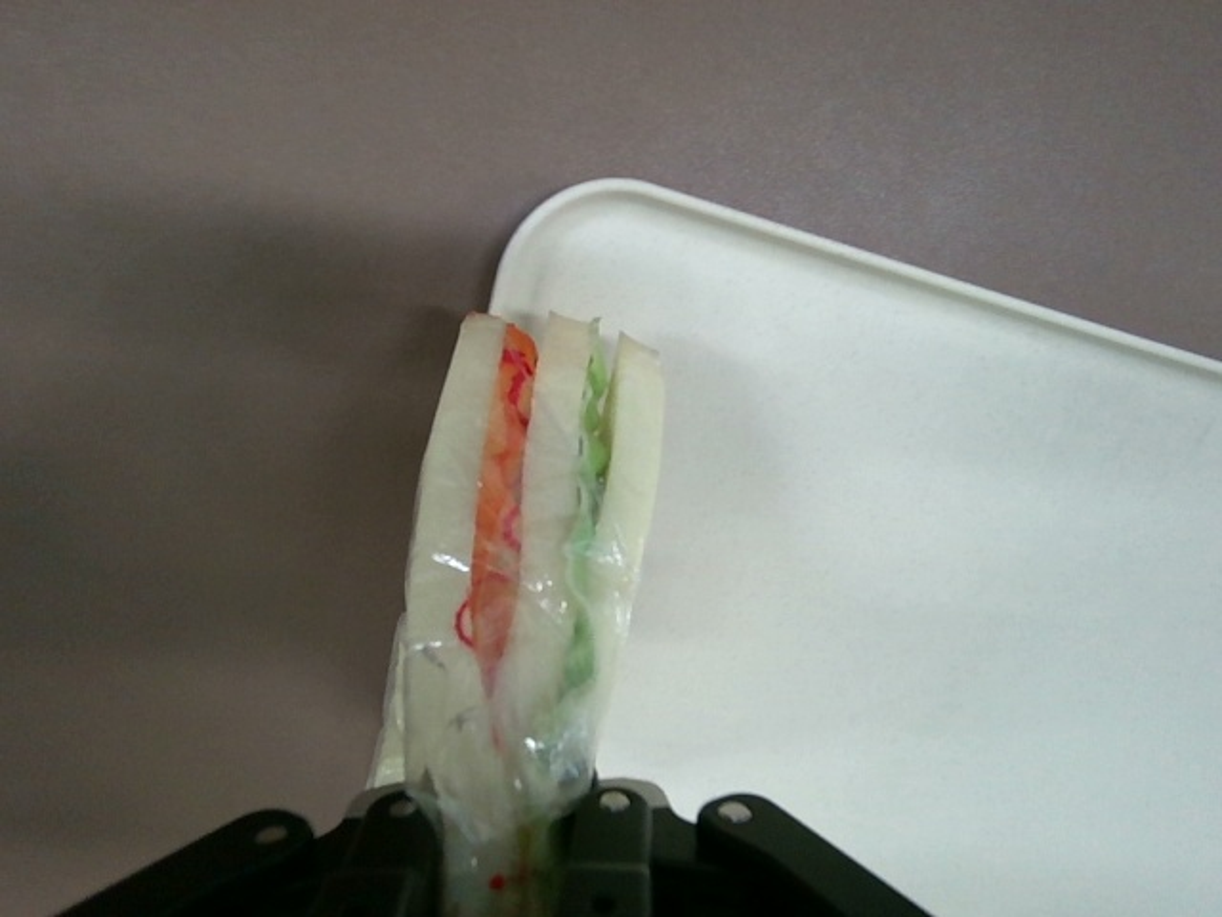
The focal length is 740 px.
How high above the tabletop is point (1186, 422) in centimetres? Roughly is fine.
0cm
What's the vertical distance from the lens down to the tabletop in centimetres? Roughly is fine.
23cm
